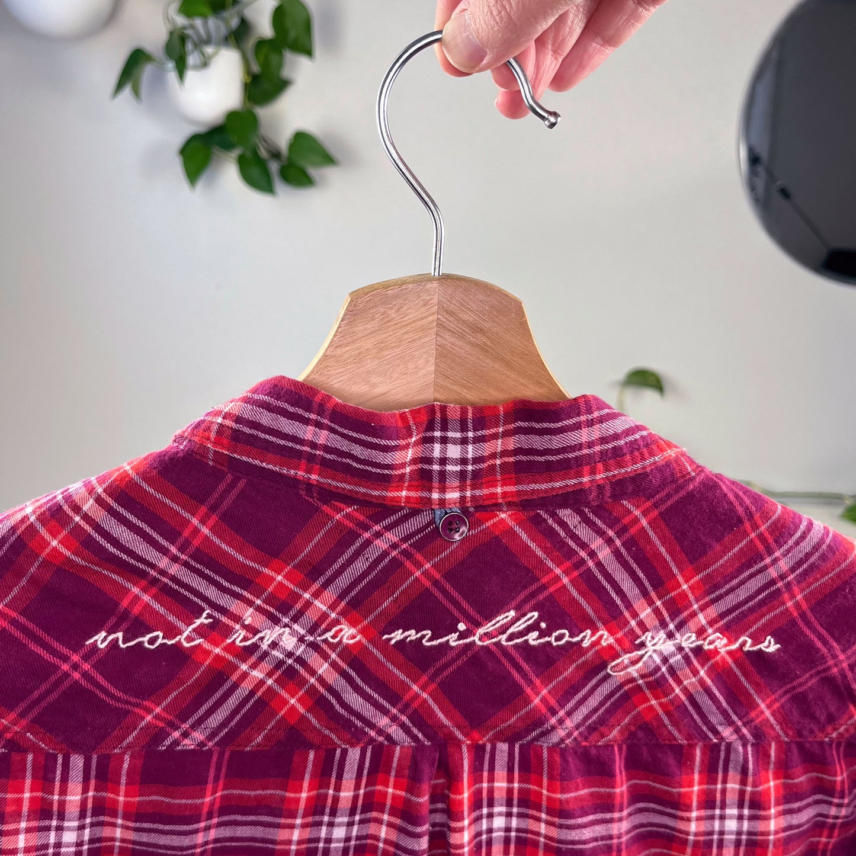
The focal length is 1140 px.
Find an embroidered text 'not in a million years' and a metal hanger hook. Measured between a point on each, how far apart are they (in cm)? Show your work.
Embroidered text 'not in a million years': at (480, 635), depth ≈ 32.7 cm
Metal hanger hook: at (400, 160), depth ≈ 33.7 cm
Difference in the image plane ≈ 14.1 cm
Depth difference = 33.7 − 32.7 = 1.0 cm
Straight-line distance = √(difference in the image plane² + depth difference²) = √(14.1² + 1.0²) = 14.1 cm
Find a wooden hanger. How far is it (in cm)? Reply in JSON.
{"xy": [432, 320], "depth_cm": 33.3}
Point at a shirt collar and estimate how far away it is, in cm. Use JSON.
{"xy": [435, 448], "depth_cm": 31.9}
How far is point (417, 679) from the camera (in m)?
0.326
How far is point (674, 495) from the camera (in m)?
0.323
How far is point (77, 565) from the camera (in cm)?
30.8
